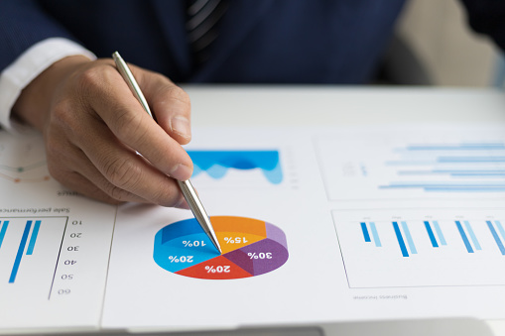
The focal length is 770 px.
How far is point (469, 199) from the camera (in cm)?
46.9
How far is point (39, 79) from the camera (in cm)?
50.9
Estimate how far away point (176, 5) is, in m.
0.59
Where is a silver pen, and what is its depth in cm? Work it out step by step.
Position in the image: (182, 184)
Edges: (116, 52), (221, 252)
Size in the image = √((221 - 116)² + (252 - 52)²) = 226 px
Actual size ≈ 12.8 cm
Distance = focal length × actual size / size in the image = 770 × 12.8 / 226 = 43.6 cm
